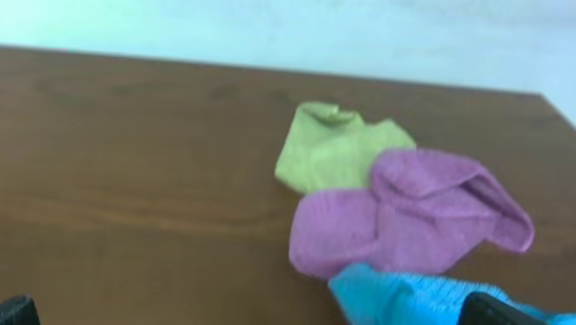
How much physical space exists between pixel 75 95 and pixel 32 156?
132 millimetres

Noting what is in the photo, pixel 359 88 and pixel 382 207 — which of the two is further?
pixel 359 88

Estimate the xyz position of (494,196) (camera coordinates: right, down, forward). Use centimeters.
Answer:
(20.3, 3.4, 45.1)

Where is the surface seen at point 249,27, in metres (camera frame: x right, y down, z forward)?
(-0.060, -0.205, 0.656)

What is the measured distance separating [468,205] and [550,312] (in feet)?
0.38

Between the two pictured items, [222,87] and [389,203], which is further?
[222,87]

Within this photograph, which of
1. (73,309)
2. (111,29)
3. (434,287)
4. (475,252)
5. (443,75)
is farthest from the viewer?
(443,75)

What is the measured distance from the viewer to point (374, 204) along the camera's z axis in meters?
0.45

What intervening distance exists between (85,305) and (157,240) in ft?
0.28

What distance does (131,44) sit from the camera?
654 mm

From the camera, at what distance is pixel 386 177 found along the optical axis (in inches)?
16.44

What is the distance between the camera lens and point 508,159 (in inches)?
23.75

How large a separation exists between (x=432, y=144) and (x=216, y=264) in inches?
13.97

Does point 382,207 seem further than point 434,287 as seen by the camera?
Yes

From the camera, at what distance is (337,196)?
447 mm

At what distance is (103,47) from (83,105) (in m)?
0.16

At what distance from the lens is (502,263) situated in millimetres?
456

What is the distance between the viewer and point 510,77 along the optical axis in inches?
29.36

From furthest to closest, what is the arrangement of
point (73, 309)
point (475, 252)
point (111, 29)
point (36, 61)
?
point (111, 29) > point (36, 61) > point (475, 252) > point (73, 309)

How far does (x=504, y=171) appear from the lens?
0.58 meters

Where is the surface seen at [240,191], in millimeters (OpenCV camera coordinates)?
(-53, 31, 467)

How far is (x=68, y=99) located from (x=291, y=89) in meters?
0.32

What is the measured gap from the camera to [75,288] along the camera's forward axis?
34.2cm
